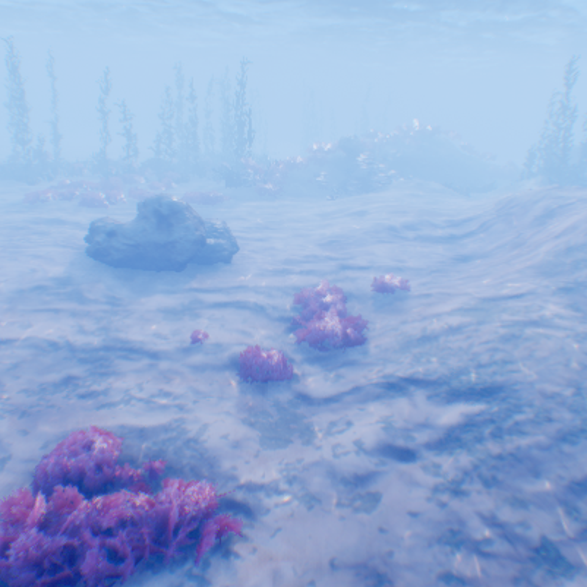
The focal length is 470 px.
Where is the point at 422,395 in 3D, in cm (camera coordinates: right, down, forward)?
(226, 175, 881)

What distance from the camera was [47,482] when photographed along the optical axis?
22.2ft

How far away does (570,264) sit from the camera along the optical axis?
12.2 meters

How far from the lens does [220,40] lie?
5143cm

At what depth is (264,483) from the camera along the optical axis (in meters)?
7.48

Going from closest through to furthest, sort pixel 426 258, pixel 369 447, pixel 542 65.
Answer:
pixel 369 447 < pixel 426 258 < pixel 542 65

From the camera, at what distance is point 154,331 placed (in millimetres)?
11602

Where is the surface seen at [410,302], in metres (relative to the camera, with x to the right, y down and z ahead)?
(3.10, 0.15, 12.86)

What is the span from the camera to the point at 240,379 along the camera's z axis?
9.97 m

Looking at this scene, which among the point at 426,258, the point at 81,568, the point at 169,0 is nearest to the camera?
the point at 81,568

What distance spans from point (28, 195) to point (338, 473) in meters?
22.5

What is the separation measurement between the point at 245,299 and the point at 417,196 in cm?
1637

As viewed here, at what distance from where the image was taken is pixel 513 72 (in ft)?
243

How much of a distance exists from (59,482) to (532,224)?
15910mm

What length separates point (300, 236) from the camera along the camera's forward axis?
65.1 ft

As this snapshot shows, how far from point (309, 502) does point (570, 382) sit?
178 inches

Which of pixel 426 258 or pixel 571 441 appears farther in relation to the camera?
pixel 426 258

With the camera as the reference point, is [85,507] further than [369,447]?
No

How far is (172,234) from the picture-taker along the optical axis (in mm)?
15474

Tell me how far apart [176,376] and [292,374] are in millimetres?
2408

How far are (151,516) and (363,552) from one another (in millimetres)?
2731

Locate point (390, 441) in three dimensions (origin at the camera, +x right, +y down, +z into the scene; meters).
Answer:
(1.52, 2.29, 8.00)

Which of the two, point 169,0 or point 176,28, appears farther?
point 176,28
